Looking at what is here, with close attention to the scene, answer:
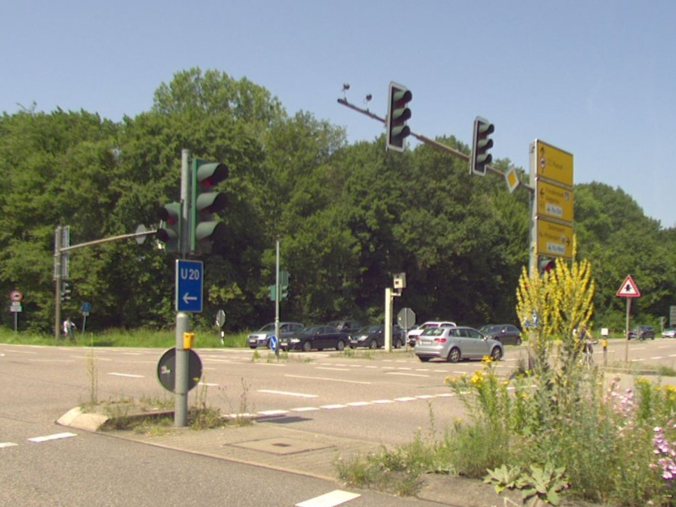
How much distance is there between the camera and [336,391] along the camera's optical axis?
562 inches

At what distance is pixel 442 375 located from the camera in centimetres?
2065

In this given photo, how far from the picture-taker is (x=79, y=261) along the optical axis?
47.2 meters

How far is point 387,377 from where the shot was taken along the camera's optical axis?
62.9 feet

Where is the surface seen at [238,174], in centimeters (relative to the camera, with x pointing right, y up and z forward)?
(-723, 555, 5088)

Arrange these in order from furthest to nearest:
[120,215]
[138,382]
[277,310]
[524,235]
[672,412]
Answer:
1. [524,235]
2. [120,215]
3. [277,310]
4. [138,382]
5. [672,412]

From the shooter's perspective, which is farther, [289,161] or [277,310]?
[289,161]

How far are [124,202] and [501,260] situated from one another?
39302 mm

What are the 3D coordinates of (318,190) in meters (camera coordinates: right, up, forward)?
(-1.43, 4.58, 52.32)

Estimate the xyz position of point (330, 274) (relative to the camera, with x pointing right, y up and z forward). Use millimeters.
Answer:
(-593, -1761, 60539)

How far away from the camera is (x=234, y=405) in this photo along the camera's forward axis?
36.8 feet

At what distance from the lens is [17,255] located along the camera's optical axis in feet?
157

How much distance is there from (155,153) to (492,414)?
40.3m

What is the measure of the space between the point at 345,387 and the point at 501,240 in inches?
2350

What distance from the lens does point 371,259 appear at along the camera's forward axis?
197 feet

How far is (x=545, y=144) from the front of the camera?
768 inches

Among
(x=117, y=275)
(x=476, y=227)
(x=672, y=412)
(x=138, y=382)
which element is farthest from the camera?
(x=476, y=227)

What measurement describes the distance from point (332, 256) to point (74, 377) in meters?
37.9

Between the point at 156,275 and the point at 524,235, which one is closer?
the point at 156,275

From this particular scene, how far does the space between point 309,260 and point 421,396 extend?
119 feet

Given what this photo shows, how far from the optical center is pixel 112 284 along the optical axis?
4985 centimetres

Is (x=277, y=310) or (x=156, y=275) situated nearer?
(x=277, y=310)

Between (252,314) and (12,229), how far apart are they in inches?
759
